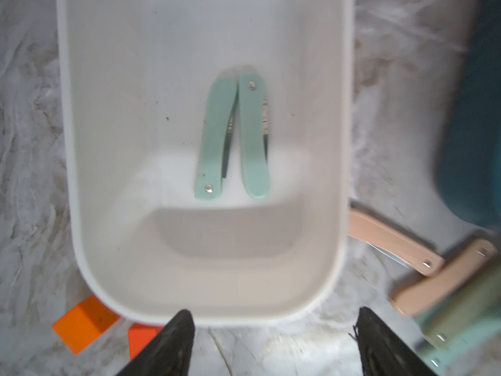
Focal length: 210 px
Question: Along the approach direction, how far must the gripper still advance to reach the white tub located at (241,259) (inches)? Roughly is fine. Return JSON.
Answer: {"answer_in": 3}

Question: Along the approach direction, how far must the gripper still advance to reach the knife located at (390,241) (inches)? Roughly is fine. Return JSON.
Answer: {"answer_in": 3}

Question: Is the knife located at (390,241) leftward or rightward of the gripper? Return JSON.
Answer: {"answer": "right"}

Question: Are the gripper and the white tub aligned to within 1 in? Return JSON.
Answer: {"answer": false}

